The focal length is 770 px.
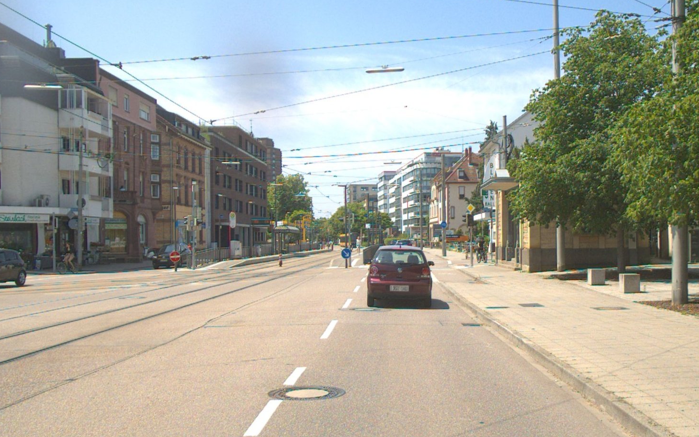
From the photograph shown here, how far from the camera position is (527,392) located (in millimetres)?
7928

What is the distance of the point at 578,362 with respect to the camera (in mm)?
9169

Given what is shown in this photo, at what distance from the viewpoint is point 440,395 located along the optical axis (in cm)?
774

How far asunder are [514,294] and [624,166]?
5.47 metres

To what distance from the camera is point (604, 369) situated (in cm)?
871

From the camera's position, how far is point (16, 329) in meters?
15.4

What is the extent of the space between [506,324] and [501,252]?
101 feet

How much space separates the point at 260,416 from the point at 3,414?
250 centimetres

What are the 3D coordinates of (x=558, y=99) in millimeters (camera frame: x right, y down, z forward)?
(7971, -4328, 29020)

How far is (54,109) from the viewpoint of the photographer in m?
53.0

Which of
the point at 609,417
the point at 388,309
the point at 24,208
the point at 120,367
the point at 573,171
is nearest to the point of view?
the point at 609,417

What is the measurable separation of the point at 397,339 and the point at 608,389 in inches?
206

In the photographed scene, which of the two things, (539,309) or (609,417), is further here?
(539,309)

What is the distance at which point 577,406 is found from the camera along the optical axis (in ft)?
23.9

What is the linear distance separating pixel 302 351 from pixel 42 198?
43.7 meters

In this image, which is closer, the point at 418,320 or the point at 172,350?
the point at 172,350

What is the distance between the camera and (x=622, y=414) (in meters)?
6.77

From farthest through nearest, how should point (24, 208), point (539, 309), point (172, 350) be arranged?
point (24, 208) > point (539, 309) > point (172, 350)

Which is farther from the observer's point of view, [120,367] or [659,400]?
[120,367]

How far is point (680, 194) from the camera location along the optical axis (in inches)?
612

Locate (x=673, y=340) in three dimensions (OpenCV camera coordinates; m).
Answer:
(4.62, 1.66, 10.66)

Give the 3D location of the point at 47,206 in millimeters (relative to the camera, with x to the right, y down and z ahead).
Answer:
(-19264, -701, 50644)

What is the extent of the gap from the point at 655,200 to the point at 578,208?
434 inches
